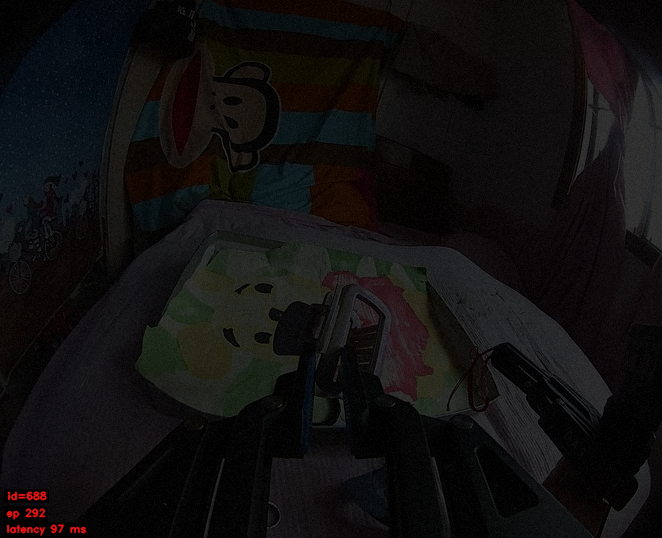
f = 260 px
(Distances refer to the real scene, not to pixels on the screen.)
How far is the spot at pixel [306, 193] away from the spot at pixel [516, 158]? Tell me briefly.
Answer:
Roughly 122.0 cm.
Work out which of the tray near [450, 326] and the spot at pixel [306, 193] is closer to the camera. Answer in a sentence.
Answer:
The tray near [450, 326] is closer.
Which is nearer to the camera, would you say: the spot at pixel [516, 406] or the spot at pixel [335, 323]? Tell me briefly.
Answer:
the spot at pixel [335, 323]
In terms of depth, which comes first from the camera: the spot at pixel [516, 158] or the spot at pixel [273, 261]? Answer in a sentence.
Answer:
The spot at pixel [273, 261] is in front.
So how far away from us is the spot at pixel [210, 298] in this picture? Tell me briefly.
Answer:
Around 25.1 cm.
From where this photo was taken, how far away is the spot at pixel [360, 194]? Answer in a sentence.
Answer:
The camera is 126.5 cm from the spot at pixel [360, 194].
